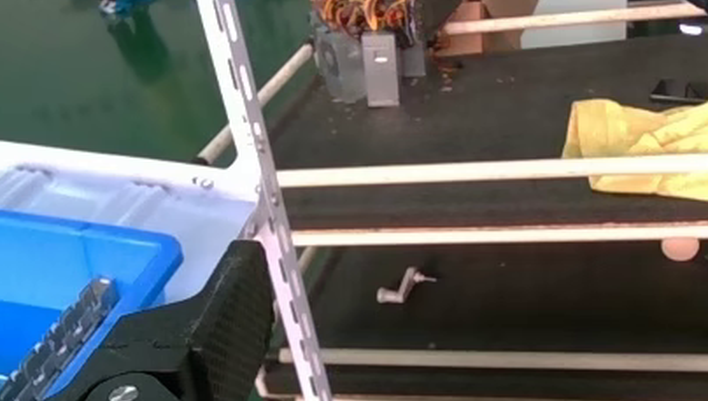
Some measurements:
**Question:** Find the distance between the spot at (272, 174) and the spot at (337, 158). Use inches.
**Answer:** approx. 29.1 inches

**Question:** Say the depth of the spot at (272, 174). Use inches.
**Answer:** approx. 27.5 inches

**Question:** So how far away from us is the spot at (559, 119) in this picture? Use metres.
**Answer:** approx. 1.385 metres

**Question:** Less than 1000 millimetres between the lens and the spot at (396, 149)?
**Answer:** no

